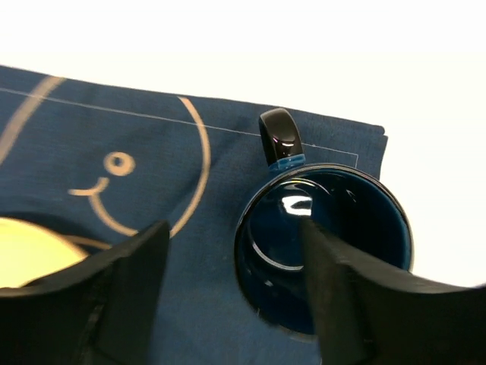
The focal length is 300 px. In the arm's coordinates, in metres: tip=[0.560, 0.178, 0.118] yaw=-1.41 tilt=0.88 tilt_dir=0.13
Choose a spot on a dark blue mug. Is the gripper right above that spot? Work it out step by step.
Dark blue mug: pixel (262, 247)
Where the gripper would land: (233, 223)
Error right in the image ~ 0.019 m
Error up in the image ~ -0.026 m
Image right, in the arm's axes = (cos(yaw), sin(yaw)) = (cos(-1.41), sin(-1.41)) = (0.160, -0.987)
Image up, in the arm's axes = (-sin(yaw), cos(yaw)) = (0.987, 0.160)
Move = error right * image right + error up * image up = 0.019 * (0.160, -0.987) + (-0.026) * (0.987, 0.160) = (-0.023, -0.023) m
Target = tip + move = (0.560, 0.178) + (-0.023, -0.023) = (0.537, 0.155) m
Length of the move = sqrt((-0.023)**2 + (-0.023)**2) = 0.033 m
Lined up (within 0.02 m)? 0.033 >= 0.02, so no
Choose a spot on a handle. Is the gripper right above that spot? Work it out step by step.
Handle: pixel (279, 132)
Where the gripper would land: (233, 223)
Error right in the image ~ 0.023 m
Error up in the image ~ 0.045 m
Image right, in the arm's axes = (cos(yaw), sin(yaw)) = (cos(-1.41), sin(-1.41)) = (0.160, -0.987)
Image up, in the arm's axes = (-sin(yaw), cos(yaw)) = (0.987, 0.160)
Move = error right * image right + error up * image up = 0.023 * (0.160, -0.987) + 0.045 * (0.987, 0.160) = (0.048, -0.016) m
Target = tip + move = (0.560, 0.178) + (0.048, -0.016) = (0.608, 0.162) m
Length of the move = sqrt(0.048**2 + (-0.016)**2) = 0.051 m
Lined up (within 0.02 m)? 0.051 >= 0.02, so no
